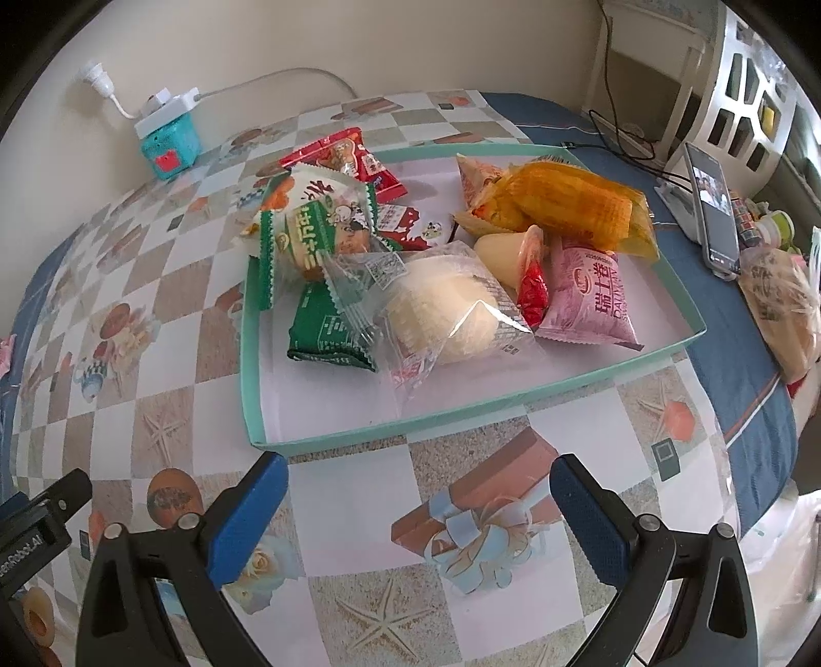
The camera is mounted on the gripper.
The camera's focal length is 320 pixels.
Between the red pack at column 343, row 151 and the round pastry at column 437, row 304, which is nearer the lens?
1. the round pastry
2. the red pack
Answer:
1. the round pastry
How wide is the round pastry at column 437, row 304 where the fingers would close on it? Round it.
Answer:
2in
